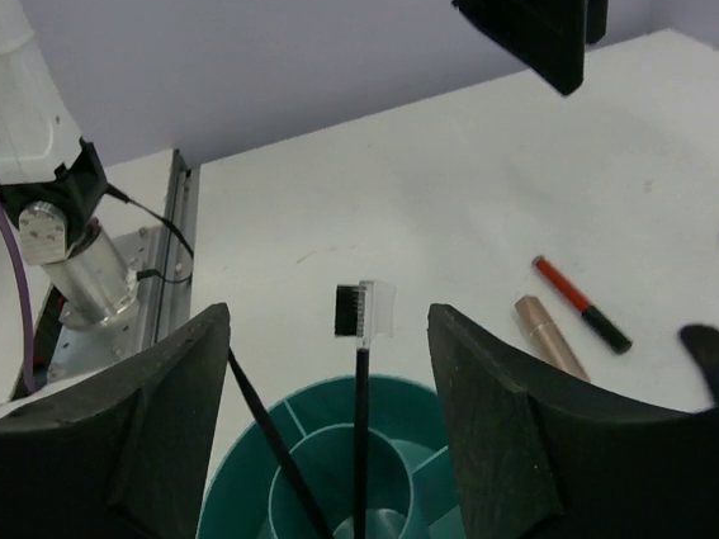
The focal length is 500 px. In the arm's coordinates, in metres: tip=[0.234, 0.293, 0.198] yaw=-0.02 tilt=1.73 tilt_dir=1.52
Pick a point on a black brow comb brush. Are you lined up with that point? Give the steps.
Black brow comb brush: pixel (362, 312)
Where the gripper would land if lowered straight down: (392, 510)
Gap right in the image ≈ 0.004 m
Gap up in the image ≈ 0.042 m
Image right, in the arm's axes = (cos(yaw), sin(yaw)) = (cos(-0.02), sin(-0.02)) = (1.000, -0.020)
Image up, in the arm's axes = (-sin(yaw), cos(yaw)) = (0.020, 1.000)
Move = gap right × image right + gap up × image up = 0.004 × (1.000, -0.020) + 0.042 × (0.020, 1.000) = (0.005, 0.042) m
New position = tip + move = (0.234, 0.293) + (0.005, 0.042) = (0.239, 0.335) m
Length of the move = √(0.005² + 0.042²) = 0.042 m
Lined up (within 0.02 m)? 0.042 ≥ 0.02, so no
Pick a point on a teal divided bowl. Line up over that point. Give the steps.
Teal divided bowl: pixel (397, 391)
Where the gripper would land if lowered straight down: (392, 510)
Gap right in the image ≈ 0.009 m
Gap up in the image ≈ 0.061 m
Image right, in the arm's axes = (cos(yaw), sin(yaw)) = (cos(-0.02), sin(-0.02)) = (1.000, -0.020)
Image up, in the arm's axes = (-sin(yaw), cos(yaw)) = (0.020, 1.000)
Move = gap right × image right + gap up × image up = 0.009 × (1.000, -0.020) + 0.061 × (0.020, 1.000) = (0.010, 0.061) m
New position = tip + move = (0.234, 0.293) + (0.010, 0.061) = (0.244, 0.354) m
Length of the move = √(0.010² + 0.061²) = 0.062 m
Lined up already (within 0.02 m)? 0.062 ≥ 0.02, so no
